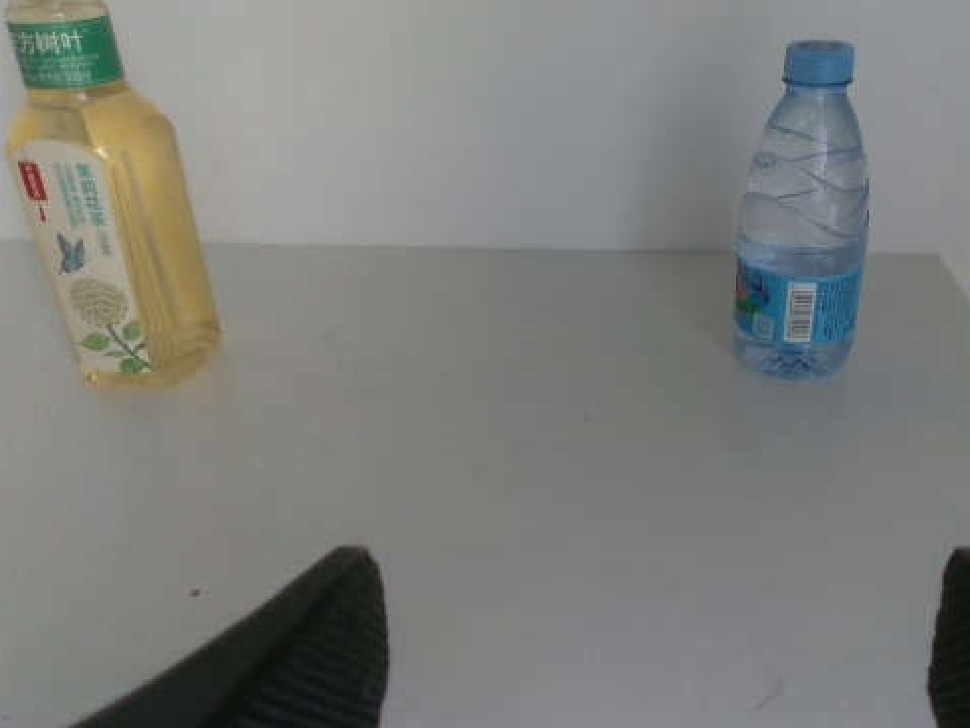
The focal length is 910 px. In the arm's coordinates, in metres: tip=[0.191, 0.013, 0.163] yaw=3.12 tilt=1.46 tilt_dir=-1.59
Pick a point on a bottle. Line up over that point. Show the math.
Bottle: pixel (93, 158)
Going straight down, the gripper lands: below the image
Error right in the image ~ -0.242 m
Error up in the image ~ 0.316 m
Image right, in the arm's axes = (cos(yaw), sin(yaw)) = (cos(3.12), sin(3.12)) = (-1.000, 0.022)
Image up, in the arm's axes = (-sin(yaw), cos(yaw)) = (-0.022, -1.000)
Move = error right * image right + error up * image up = -0.242 * (-1.000, 0.022) + 0.316 * (-0.022, -1.000) = (0.235, -0.321) m
Target = tip + move = (0.191, 0.013) + (0.235, -0.321) = (0.426, -0.308) m
Distance to move = sqrt(0.235**2 + (-0.321)**2) = 0.398 m
Lined up to begin with (within 0.02 m)? 0.398 >= 0.02, so no
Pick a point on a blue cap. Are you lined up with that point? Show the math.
Blue cap: pixel (821, 59)
Going straight down, the gripper lands: below the image
Error right in the image ~ 0.085 m
Error up in the image ~ 0.342 m
Image right, in the arm's axes = (cos(yaw), sin(yaw)) = (cos(3.12), sin(3.12)) = (-1.000, 0.022)
Image up, in the arm's axes = (-sin(yaw), cos(yaw)) = (-0.022, -1.000)
Move = error right * image right + error up * image up = 0.085 * (-1.000, 0.022) + 0.342 * (-0.022, -1.000) = (-0.093, -0.340) m
Target = tip + move = (0.191, 0.013) + (-0.093, -0.340) = (0.098, -0.327) m
Distance to move = sqrt((-0.093)**2 + (-0.340)**2) = 0.352 m
Lined up (within 0.02 m)? 0.352 >= 0.02, so no
